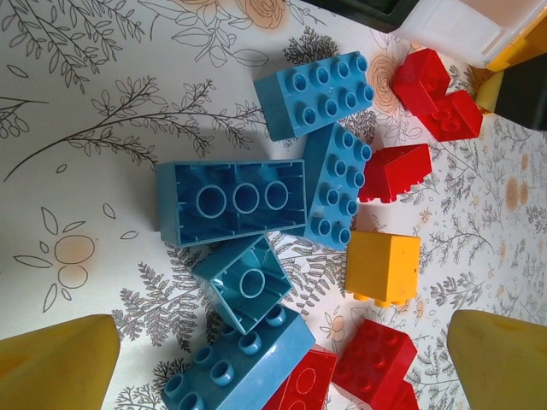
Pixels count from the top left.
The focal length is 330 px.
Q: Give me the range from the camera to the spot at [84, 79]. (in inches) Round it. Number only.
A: 5
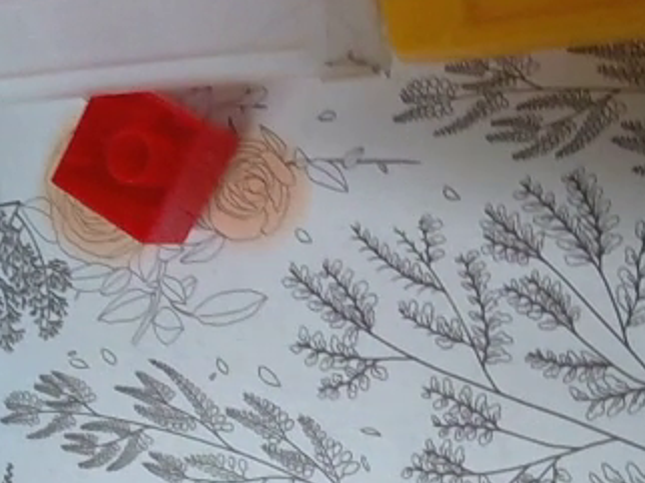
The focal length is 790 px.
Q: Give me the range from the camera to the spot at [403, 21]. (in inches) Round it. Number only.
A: 6
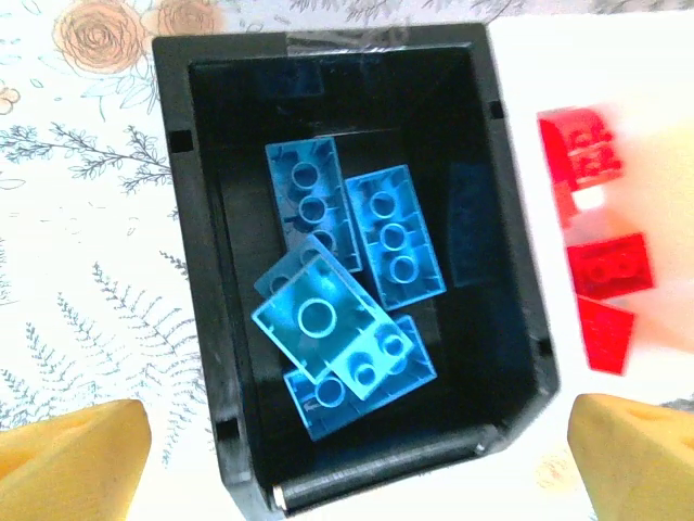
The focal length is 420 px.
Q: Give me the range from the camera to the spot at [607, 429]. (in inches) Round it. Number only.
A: 3
